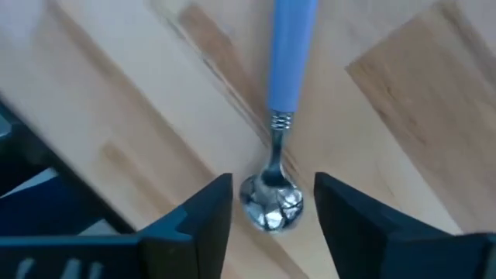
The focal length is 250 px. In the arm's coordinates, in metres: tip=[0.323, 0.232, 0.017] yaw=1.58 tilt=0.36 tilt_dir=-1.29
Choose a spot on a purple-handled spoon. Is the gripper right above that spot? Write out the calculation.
Purple-handled spoon: at (288, 70)
Going straight down, the gripper lands at: (289, 155)
Error right in the image ≈ -0.003 m
Error up in the image ≈ 0.044 m
Image right, in the arm's axes = (cos(yaw), sin(yaw)) = (cos(1.58), sin(1.58)) = (-0.009, 1.000)
Image up, in the arm's axes = (-sin(yaw), cos(yaw)) = (-1.000, -0.009)
Move = error right × image right + error up × image up = -0.003 × (-0.009, 1.000) + 0.044 × (-1.000, -0.009) = (-0.044, -0.003) m
Goal = tip + move = (0.323, 0.232) + (-0.044, -0.003) = (0.279, 0.229) m
Length of the move = √((-0.044)² + (-0.003)²) = 0.044 m
Lined up (within 0.02 m)? 0.044 ≥ 0.02, so no
